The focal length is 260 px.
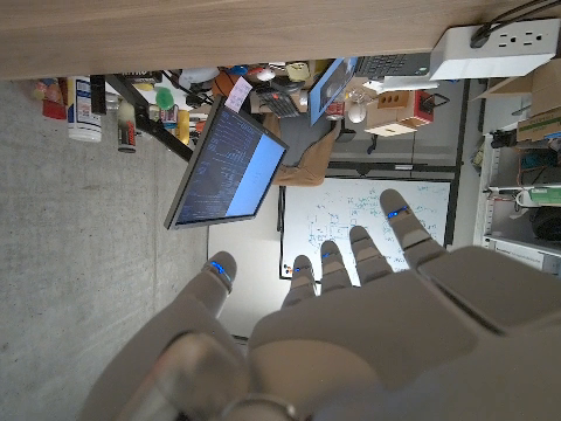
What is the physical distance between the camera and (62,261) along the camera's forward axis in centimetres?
112.3

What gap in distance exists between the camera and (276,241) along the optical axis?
91.56 inches

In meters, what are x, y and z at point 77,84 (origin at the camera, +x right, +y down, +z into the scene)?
(-0.749, -0.424, 0.951)

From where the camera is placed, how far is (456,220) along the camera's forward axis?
1989 millimetres

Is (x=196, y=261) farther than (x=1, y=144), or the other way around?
(x=196, y=261)

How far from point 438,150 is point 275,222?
4.569 feet

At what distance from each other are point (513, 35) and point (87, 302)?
168.6 centimetres

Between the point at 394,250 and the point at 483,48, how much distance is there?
5.678 ft

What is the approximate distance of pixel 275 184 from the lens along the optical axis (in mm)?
2064

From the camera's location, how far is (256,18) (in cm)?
40.4

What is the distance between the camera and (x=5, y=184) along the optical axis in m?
0.92

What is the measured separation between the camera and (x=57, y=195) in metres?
1.10

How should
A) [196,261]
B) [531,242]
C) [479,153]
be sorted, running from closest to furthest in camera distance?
[531,242]
[479,153]
[196,261]

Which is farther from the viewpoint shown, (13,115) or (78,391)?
(78,391)

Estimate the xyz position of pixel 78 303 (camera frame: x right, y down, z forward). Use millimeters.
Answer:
(-978, 415, 1204)

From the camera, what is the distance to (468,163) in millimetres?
1989

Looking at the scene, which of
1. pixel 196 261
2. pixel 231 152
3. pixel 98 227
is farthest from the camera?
pixel 196 261

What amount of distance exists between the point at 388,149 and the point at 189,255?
1.84 meters

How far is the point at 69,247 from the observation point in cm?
115.2

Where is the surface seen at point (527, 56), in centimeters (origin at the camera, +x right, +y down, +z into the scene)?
(35.9, -20.5, 40.0)

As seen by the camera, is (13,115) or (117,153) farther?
(117,153)

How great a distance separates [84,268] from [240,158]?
3.213 feet

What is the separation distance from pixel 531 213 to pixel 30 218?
2.70m
